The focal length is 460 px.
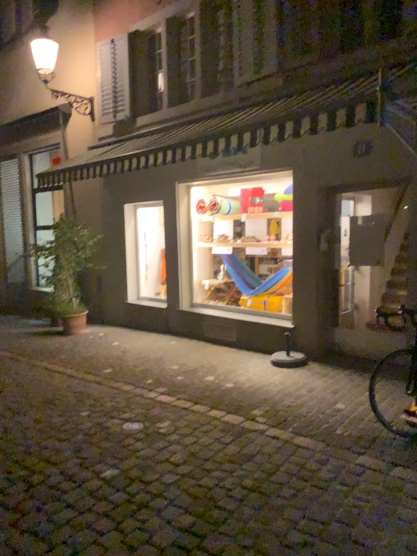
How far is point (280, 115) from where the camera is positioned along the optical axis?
4504 millimetres

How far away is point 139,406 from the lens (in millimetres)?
4477

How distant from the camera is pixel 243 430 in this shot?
385 centimetres

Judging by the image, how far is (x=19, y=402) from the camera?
462cm

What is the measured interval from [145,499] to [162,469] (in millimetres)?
381

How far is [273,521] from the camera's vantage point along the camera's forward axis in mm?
2627

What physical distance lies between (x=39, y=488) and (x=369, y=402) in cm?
248

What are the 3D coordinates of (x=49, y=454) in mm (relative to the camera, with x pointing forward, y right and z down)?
(3518, -1201, 1387)

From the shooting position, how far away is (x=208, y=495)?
291 centimetres

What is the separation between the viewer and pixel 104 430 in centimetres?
394

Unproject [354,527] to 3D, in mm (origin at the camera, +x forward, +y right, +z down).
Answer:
(2559, 812, 1418)

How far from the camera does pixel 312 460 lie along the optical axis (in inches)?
131

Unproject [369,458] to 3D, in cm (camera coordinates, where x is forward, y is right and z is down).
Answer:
(332, 116, 134)

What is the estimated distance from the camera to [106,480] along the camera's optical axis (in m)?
3.12
